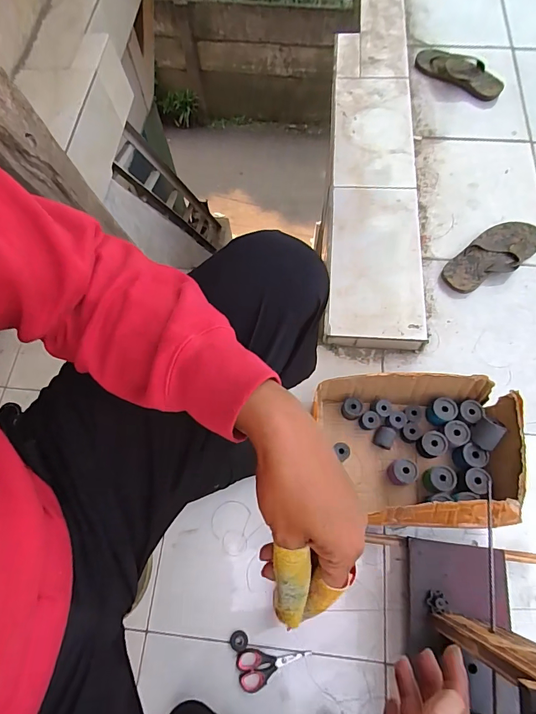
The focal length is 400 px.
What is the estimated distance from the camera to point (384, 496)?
72.6 cm

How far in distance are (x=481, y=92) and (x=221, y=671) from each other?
1535 millimetres

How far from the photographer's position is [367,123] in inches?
41.35

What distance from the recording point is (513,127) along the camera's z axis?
108.7 cm

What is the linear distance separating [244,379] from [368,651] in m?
0.613

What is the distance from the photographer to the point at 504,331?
0.853 m

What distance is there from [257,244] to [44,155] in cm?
46.9

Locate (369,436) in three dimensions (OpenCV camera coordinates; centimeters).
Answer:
(20.0, 15.7, 78.3)

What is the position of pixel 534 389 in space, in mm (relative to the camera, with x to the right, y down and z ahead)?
(542, 67, 805)

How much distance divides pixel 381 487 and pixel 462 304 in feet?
1.492

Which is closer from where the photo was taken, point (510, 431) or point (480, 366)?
point (510, 431)

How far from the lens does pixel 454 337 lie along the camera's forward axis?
0.856m

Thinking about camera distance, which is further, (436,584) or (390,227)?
(390,227)

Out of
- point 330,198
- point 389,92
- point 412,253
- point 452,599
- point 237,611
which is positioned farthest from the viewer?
point 389,92

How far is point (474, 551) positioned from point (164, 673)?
54.4cm

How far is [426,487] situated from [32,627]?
64.0 cm

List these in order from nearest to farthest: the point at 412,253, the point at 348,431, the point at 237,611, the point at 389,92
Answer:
1. the point at 237,611
2. the point at 348,431
3. the point at 412,253
4. the point at 389,92

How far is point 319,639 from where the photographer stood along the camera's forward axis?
0.659 metres

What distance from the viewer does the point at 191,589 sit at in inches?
27.56

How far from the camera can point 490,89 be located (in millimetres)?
1137

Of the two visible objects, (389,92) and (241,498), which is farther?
(389,92)

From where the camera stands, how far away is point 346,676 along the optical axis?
65.1 cm

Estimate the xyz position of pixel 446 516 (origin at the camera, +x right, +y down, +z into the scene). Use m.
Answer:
(0.274, 0.245, 0.609)
